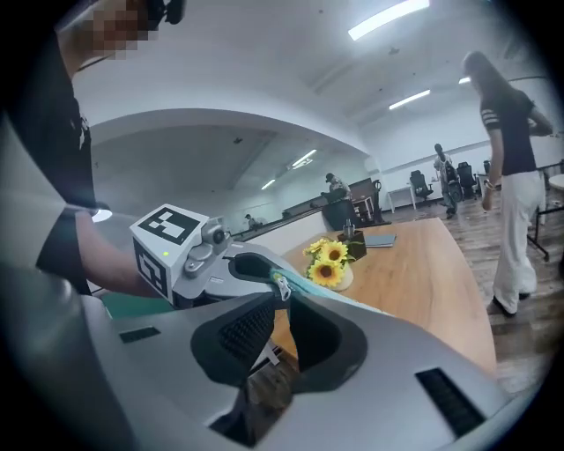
The distance between the lens and the spot at x=361, y=164 is 3.92 m.
For the spot at x=212, y=161 versus the spot at x=285, y=327, the deeper object is the spot at x=212, y=161.
The image puts the spot at x=277, y=145 at a depth of 3.33 m.
The spot at x=161, y=213 sits 0.12 m from the camera.
From the viewpoint of this photo, the spot at x=276, y=201 is 5.29 m away.
The image puts the spot at x=251, y=132 at a depth of 2.44 m.
